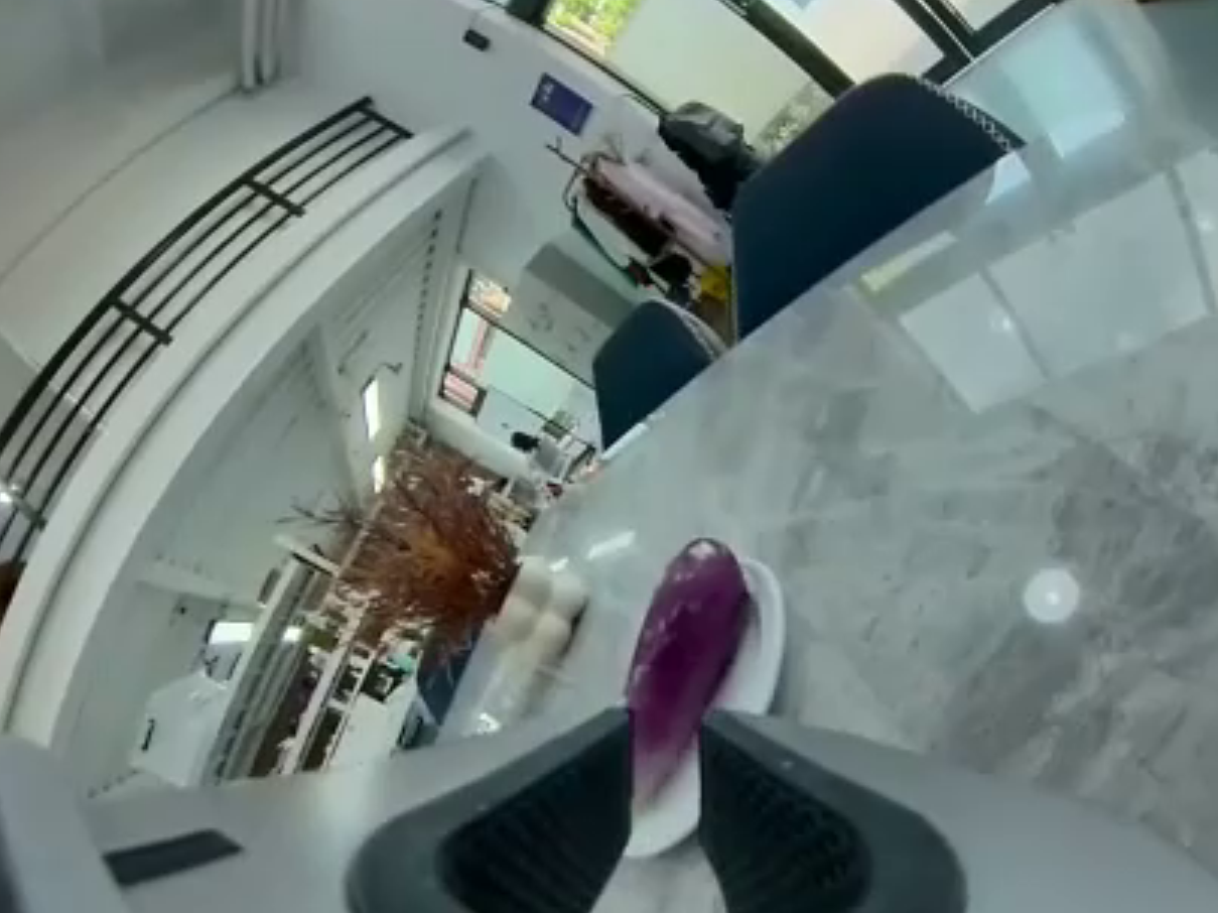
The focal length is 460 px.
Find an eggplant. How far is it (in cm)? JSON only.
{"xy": [699, 606], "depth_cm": 22.9}
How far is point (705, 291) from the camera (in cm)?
332.5
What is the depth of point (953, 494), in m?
0.18
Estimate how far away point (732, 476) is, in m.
0.36
